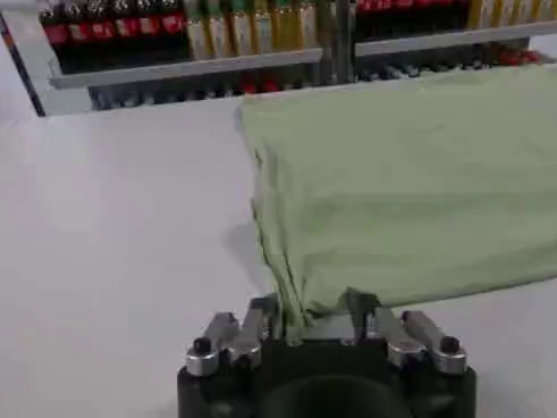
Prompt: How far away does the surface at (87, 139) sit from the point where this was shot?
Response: ~514 millimeters

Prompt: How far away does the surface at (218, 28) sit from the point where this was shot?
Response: ~1174 millimeters

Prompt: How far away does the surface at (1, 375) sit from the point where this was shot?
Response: ~242 millimeters

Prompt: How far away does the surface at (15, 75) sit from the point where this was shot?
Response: ~1861 millimeters

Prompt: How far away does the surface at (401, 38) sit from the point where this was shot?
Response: ~1272 millimeters

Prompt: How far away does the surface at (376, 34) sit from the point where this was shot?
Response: ~1266 millimeters

